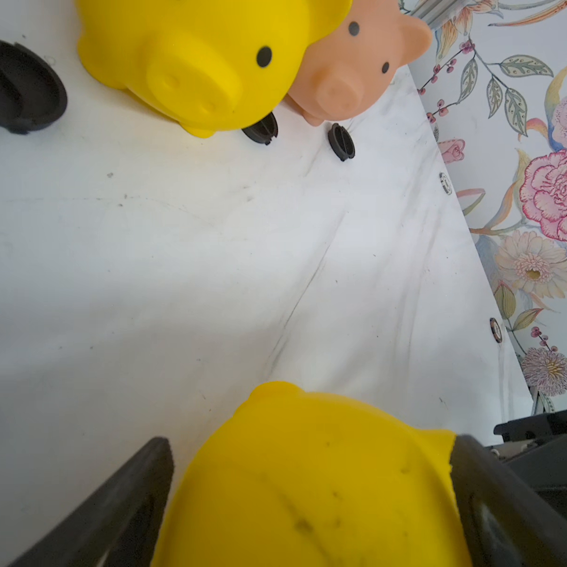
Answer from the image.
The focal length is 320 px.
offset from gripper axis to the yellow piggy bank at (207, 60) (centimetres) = 4.0 left and 10.2 up
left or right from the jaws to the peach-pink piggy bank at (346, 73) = right
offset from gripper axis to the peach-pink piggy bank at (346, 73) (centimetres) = 2.3 right and 10.5 up
